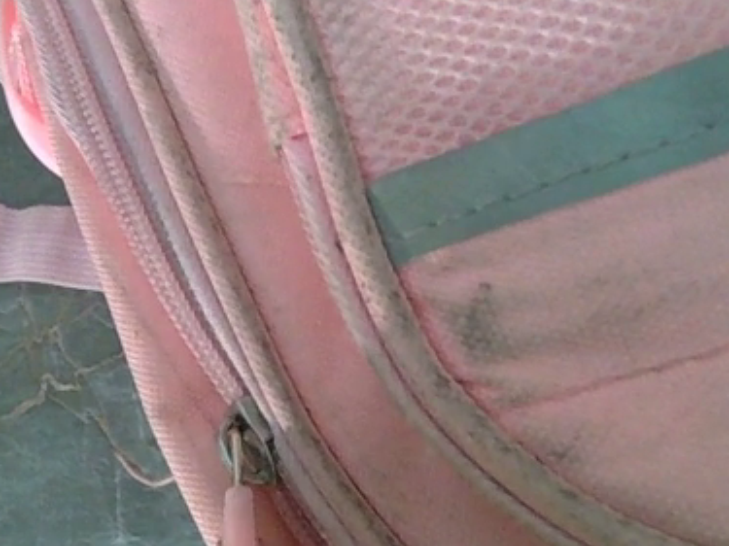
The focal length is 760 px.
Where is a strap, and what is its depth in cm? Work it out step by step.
Location: (6, 245)
Opposite edges: (25, 281), (31, 207)
Size in the image = sqrt((31 - 25)^2 + (281 - 207)^2) = 74 px
True size ≈ 2.5 cm
Depth = focal length * true size / size in the image = 760 * 2.5 / 74 = 25.7 cm
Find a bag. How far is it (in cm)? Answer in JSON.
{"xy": [473, 191], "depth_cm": 10.3}
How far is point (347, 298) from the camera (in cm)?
10.8
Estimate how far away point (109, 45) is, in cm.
11.7
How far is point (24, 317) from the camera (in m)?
0.24
